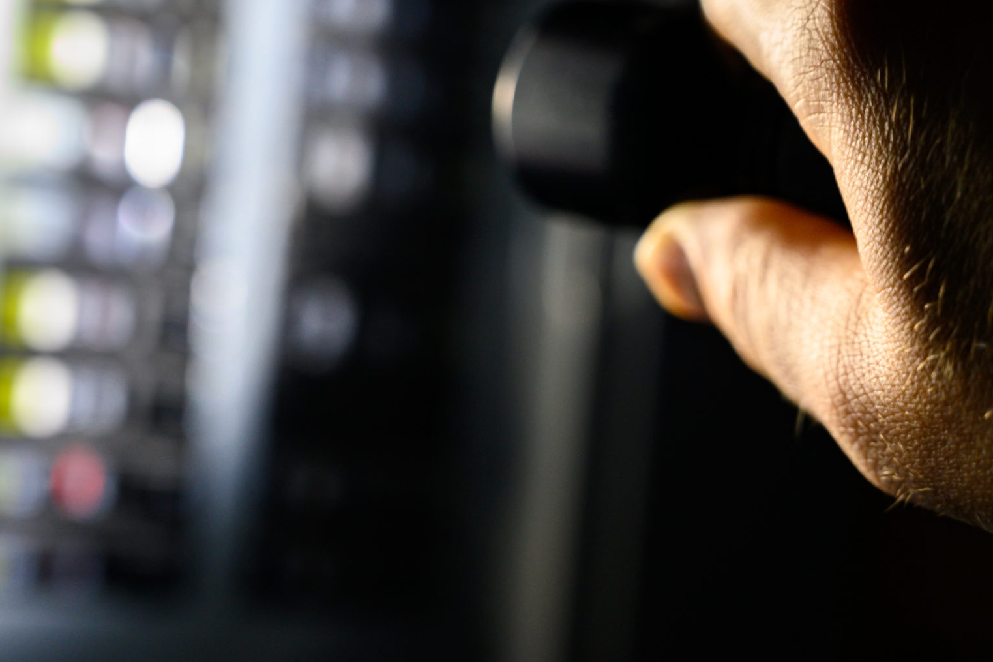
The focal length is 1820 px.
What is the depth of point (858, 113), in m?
0.234
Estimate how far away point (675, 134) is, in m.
0.273
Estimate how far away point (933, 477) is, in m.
0.246
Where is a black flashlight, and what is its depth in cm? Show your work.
Position in the image: (645, 115)
Opposite edges: (499, 78), (829, 165)
Apparent span = sqrt((829 - 499)**2 + (165 - 78)**2) = 341 px
Real span ~ 5.2 cm
Distance = focal length * real span / apparent span = 1820 * 5.2 / 341 = 27.8 cm
